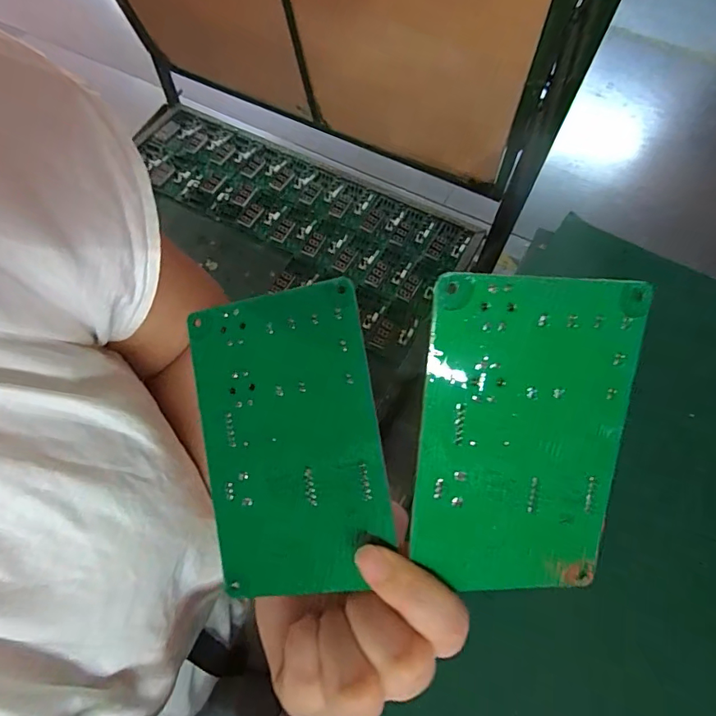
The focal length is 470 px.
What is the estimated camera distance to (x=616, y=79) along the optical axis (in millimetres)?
1878

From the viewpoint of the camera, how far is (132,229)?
8.13 inches

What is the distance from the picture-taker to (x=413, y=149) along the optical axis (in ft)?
2.95

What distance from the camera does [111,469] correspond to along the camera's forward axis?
0.21 metres

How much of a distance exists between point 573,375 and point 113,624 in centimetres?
22.7

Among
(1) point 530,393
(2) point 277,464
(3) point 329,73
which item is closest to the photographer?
(1) point 530,393

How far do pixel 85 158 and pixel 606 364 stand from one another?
214 millimetres

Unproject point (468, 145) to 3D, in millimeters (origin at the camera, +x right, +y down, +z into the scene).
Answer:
(195, -375, 825)

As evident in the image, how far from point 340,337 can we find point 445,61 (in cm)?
70.1

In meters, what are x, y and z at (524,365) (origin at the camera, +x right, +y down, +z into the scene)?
(0.057, 0.003, 0.161)

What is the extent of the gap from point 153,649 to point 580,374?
24.8 cm

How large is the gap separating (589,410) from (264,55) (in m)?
0.98

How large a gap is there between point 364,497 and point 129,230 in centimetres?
15.3

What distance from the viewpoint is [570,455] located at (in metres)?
0.17

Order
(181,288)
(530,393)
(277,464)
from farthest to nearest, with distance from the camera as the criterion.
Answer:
(181,288) > (277,464) > (530,393)

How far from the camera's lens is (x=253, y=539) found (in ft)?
0.63

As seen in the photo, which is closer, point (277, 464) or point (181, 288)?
point (277, 464)

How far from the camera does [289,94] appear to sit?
0.97 metres

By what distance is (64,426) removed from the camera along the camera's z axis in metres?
0.20

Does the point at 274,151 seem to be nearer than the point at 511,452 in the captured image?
No

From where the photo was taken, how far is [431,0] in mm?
630

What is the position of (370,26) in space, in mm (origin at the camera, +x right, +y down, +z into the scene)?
(20, -511, 721)

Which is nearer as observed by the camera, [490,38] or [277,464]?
[277,464]
